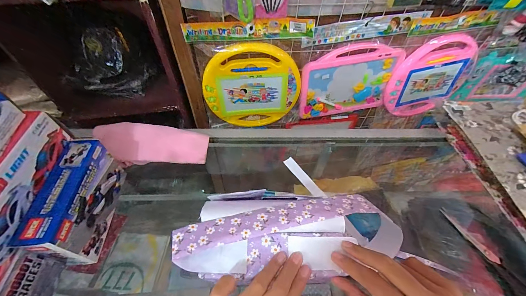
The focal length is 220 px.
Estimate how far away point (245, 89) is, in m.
0.649
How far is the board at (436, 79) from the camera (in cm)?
73.0
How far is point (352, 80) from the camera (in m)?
0.681
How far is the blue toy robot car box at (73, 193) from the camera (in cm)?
31.4
